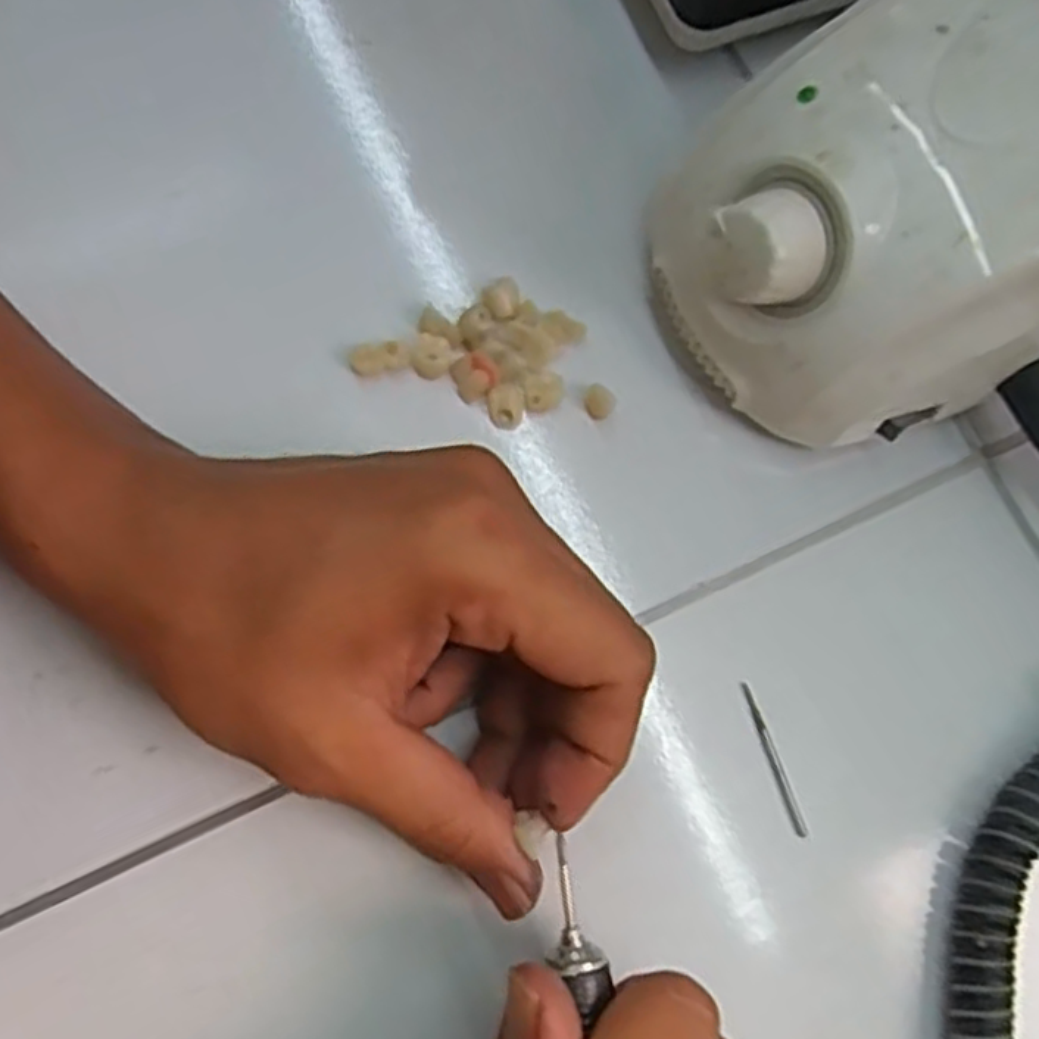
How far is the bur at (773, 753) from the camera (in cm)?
26.7
